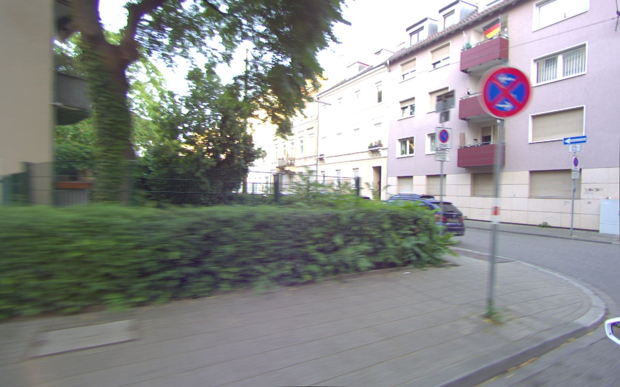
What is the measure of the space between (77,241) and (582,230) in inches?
692

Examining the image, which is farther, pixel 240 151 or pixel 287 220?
pixel 240 151

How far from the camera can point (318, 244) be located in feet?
16.9

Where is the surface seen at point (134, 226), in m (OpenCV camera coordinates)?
(-2.12, 0.35, 3.78)

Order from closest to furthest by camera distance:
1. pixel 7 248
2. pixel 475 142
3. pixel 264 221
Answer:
pixel 7 248 → pixel 264 221 → pixel 475 142

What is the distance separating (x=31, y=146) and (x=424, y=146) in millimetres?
20661

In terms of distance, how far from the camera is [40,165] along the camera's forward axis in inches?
315

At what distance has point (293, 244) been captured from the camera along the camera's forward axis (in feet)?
16.0

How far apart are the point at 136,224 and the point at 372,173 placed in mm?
24725

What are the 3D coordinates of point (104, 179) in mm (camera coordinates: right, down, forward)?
(-3833, -283, 5874)

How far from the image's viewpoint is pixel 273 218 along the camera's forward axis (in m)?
4.65

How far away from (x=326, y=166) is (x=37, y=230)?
3030 centimetres

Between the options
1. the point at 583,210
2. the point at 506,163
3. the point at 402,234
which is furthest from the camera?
the point at 506,163

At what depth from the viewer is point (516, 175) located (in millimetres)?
16968

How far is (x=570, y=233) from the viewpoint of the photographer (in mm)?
13080

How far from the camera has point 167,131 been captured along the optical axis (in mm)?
16029

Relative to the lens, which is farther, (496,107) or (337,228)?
(337,228)

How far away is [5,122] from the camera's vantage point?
24.5ft

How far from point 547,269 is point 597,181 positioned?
34.7ft

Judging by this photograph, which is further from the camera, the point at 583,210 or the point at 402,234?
the point at 583,210

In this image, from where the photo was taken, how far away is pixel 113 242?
351 cm

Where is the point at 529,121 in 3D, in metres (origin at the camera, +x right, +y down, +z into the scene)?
(11.33, -3.73, 16.60)

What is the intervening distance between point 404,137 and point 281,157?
20015mm
